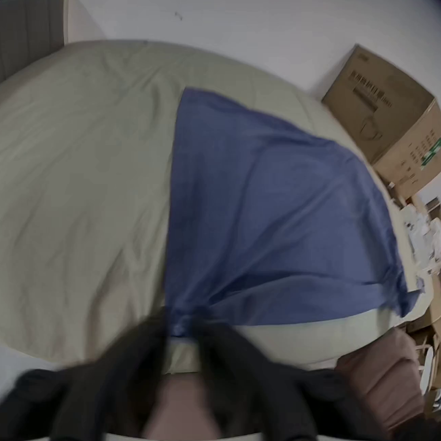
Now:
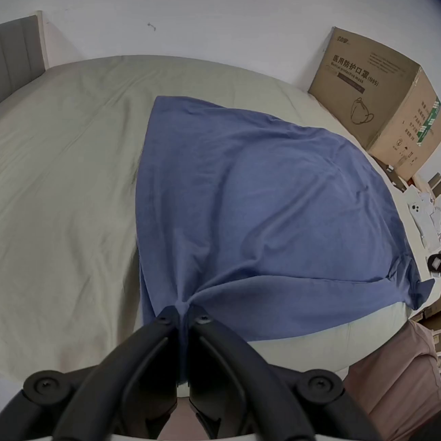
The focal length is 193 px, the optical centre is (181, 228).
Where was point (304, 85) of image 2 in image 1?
[319, 94]
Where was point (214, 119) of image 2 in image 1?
[238, 117]
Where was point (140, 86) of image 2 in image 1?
[167, 74]
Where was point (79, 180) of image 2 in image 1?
[112, 157]
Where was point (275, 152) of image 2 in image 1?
[291, 156]
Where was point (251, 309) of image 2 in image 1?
[267, 293]
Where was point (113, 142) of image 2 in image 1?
[144, 125]
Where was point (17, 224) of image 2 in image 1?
[43, 194]
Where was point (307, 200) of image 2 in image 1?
[316, 204]
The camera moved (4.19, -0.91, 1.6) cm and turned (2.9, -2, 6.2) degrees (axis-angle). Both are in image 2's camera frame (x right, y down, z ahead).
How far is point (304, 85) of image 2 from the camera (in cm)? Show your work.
Same point in image 1: (319, 94)
Lens distortion: too large to triangulate
Depth by eye ≈ 78.0 cm
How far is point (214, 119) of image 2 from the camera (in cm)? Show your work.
Same point in image 1: (238, 117)
Lens distortion: too large to triangulate
Depth by eye ≈ 34.5 cm
